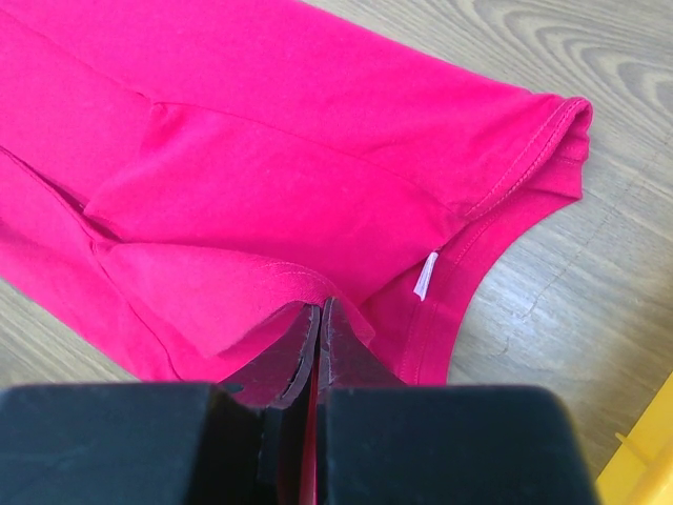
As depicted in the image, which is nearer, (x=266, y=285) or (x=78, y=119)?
(x=266, y=285)

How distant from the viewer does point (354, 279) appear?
24.4 centimetres

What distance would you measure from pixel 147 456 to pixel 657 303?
26.0cm

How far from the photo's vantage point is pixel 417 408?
0.107ft

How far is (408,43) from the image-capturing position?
24.6 centimetres

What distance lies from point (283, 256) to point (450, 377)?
0.123 meters

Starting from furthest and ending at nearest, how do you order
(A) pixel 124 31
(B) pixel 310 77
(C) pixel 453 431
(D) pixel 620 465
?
(A) pixel 124 31 > (B) pixel 310 77 > (D) pixel 620 465 > (C) pixel 453 431

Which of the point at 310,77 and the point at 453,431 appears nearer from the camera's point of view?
the point at 453,431

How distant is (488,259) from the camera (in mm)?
231

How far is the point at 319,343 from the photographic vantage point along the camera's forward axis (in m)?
0.106

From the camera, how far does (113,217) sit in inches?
11.28

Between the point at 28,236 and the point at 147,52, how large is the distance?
0.163 m

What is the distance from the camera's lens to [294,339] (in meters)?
0.103

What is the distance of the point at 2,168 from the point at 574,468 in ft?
1.321

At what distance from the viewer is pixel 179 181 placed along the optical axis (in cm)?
27.2

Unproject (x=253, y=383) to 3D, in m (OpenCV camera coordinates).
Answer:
(-0.016, 0.024, 0.076)

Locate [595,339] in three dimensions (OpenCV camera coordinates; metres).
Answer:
(0.139, 0.045, 0.223)
